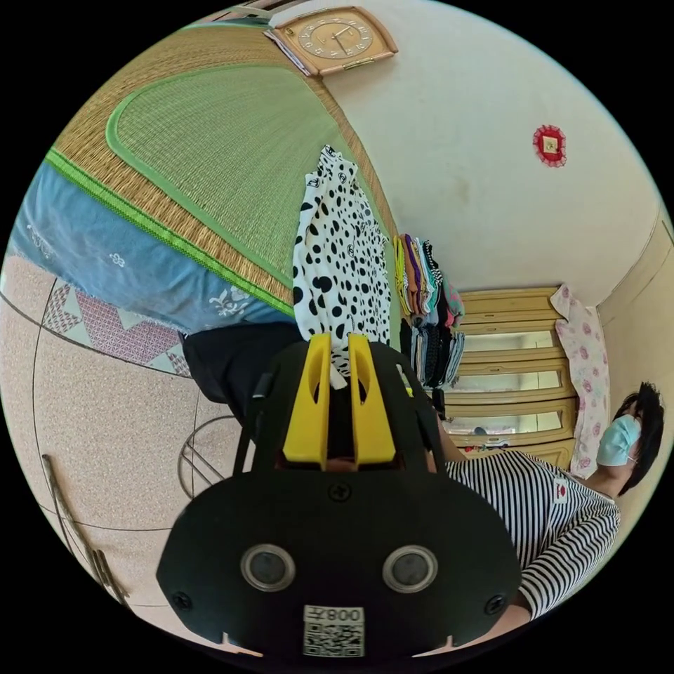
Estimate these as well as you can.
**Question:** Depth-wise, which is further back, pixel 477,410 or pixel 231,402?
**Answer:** pixel 477,410

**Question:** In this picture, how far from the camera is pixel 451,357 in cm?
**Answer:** around 112 centimeters

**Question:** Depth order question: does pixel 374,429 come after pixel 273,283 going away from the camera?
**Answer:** no

